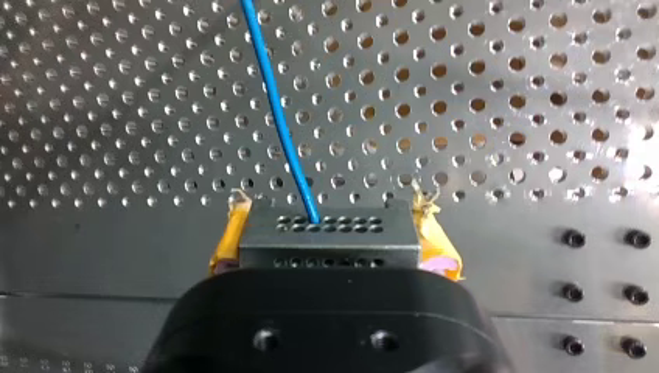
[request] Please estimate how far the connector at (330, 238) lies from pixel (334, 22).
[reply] approximately 19.4 centimeters
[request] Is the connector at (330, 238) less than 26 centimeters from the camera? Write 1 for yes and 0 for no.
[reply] 1
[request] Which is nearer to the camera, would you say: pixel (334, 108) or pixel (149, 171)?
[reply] pixel (334, 108)
